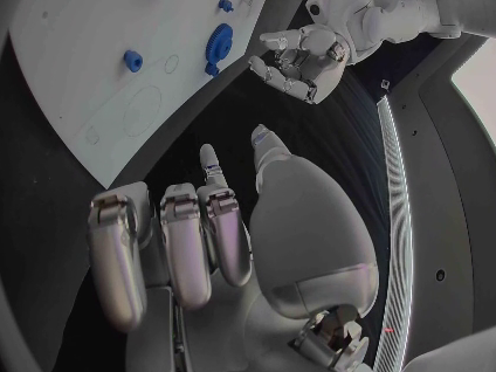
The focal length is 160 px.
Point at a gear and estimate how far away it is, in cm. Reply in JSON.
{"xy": [219, 43], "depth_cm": 21.9}
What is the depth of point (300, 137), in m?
0.974
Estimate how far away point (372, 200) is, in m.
1.210
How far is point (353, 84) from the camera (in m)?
2.101
